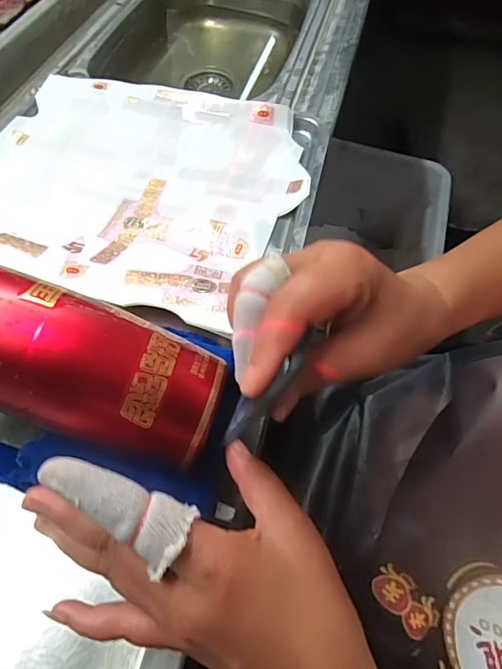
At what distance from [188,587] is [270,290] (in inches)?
5.32

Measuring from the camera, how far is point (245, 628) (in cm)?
20.5

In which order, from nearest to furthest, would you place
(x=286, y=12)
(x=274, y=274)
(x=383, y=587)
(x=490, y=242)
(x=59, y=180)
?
1. (x=274, y=274)
2. (x=383, y=587)
3. (x=490, y=242)
4. (x=59, y=180)
5. (x=286, y=12)

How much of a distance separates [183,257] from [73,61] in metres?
0.433

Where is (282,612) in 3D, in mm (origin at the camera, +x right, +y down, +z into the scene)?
(10, 113, 209)

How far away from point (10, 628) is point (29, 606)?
0.014m

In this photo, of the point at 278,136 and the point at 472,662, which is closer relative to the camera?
the point at 472,662

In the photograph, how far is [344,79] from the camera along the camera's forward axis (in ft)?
1.887

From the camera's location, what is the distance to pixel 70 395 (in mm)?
247

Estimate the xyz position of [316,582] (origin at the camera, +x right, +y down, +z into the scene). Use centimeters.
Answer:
(2.6, 10.8, 22.5)

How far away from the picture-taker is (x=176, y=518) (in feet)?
0.676

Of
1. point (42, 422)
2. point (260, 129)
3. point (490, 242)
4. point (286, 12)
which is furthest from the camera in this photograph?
point (286, 12)

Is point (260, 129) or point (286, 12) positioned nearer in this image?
point (260, 129)

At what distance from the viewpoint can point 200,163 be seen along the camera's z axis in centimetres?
49.1

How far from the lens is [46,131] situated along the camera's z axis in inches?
19.70

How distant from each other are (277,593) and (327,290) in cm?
13.3

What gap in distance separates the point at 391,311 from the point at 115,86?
1.600ft

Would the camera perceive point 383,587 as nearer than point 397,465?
Yes

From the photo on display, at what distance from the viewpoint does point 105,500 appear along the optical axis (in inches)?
7.90

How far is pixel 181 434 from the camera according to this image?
0.852ft

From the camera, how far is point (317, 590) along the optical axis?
223mm

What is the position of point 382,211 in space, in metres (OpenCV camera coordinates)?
(0.331, -0.337, 1.204)

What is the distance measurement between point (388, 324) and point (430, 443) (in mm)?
135
